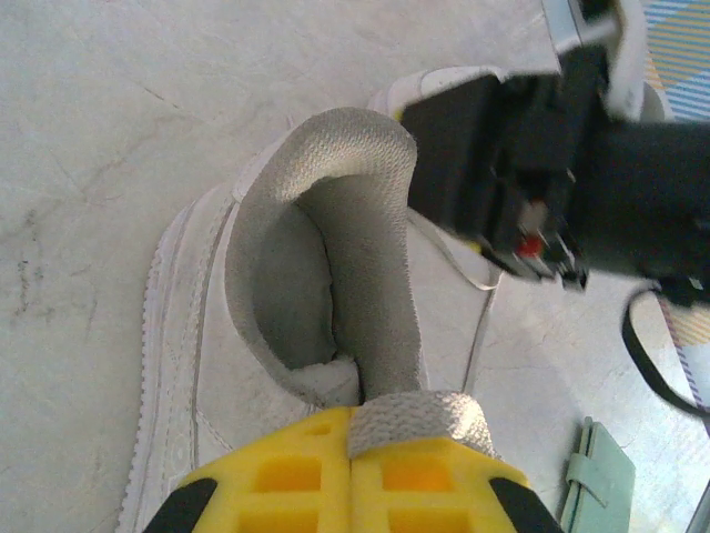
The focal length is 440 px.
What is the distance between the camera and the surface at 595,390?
about 40.8cm

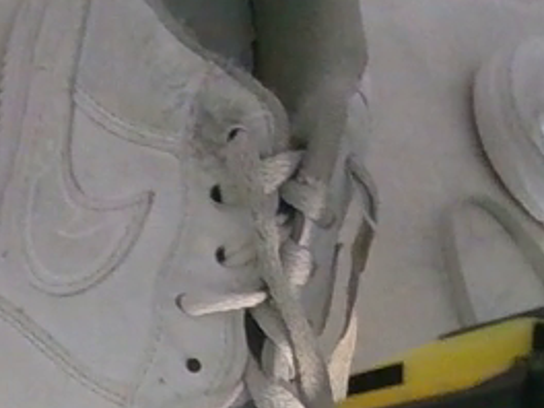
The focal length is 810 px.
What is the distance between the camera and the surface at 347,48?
about 21.6cm

